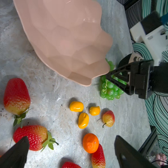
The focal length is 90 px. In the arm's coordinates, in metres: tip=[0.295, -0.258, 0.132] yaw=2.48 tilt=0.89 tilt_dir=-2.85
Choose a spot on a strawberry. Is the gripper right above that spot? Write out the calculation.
Strawberry: at (31, 137)
Where the gripper would land: (40, 125)
Gap right in the image ≈ -0.016 m
Gap up in the image ≈ -0.015 m
Image right, in the arm's axes = (cos(yaw), sin(yaw)) = (cos(2.48), sin(2.48)) = (-0.789, 0.614)
Image up, in the arm's axes = (-sin(yaw), cos(yaw)) = (-0.614, -0.789)
Move = gap right × image right + gap up × image up = -0.016 × (-0.789, 0.614) + (-0.015) × (-0.614, -0.789) = (0.022, 0.002) m
New position = tip + move = (0.295, -0.258) + (0.022, 0.002) = (0.317, -0.256) m
Distance to move = √(0.022² + 0.002²) = 0.022 m
Lined up (within 0.02 m)? 0.022 ≥ 0.02, so no
